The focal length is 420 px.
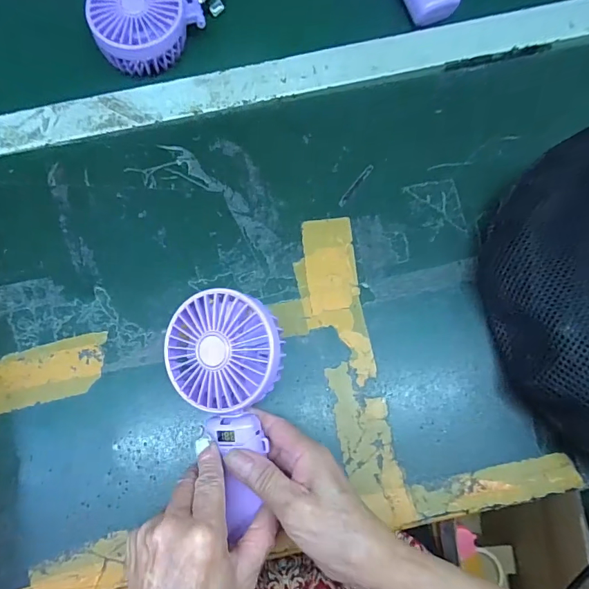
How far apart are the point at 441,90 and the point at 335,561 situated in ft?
1.420

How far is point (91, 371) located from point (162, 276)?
103 millimetres

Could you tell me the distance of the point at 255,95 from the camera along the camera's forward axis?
0.430 meters

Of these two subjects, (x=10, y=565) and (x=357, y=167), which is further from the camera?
(x=357, y=167)

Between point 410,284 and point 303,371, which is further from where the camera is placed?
point 410,284

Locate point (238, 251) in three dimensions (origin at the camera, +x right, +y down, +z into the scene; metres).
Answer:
(-0.052, -0.037, 0.384)

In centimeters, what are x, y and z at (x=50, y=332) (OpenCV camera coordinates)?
(-21.4, 3.3, 34.4)

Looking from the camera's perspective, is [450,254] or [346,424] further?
[450,254]

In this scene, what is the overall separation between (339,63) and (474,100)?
137mm

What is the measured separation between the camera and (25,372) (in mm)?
329

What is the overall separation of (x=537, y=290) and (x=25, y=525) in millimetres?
443

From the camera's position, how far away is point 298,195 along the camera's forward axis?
0.406 metres

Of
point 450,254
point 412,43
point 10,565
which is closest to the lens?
point 10,565

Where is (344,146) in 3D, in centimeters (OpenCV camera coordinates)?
(4.4, -13.6, 42.7)

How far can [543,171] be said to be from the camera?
0.381m

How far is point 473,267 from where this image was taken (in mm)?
397

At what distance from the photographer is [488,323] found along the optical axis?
0.379 metres

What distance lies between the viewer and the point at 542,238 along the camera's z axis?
358 millimetres

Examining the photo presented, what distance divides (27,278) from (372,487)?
346 mm

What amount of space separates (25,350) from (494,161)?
461 millimetres

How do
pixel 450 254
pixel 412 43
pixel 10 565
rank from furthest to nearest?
pixel 412 43 → pixel 450 254 → pixel 10 565

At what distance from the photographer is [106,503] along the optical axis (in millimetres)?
303

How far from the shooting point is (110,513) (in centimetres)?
30.1
